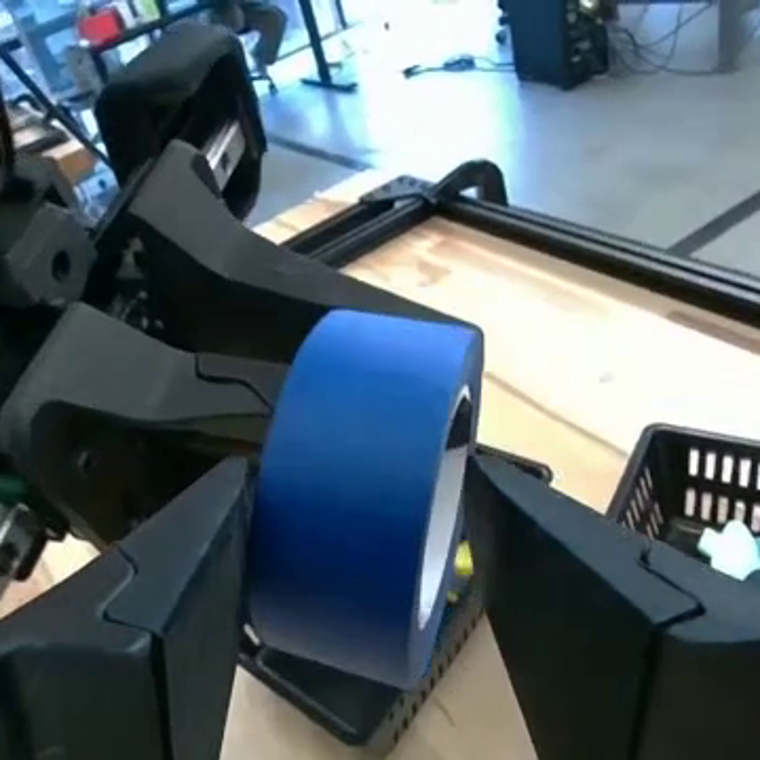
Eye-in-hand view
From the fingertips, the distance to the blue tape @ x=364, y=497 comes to 1.6 cm.
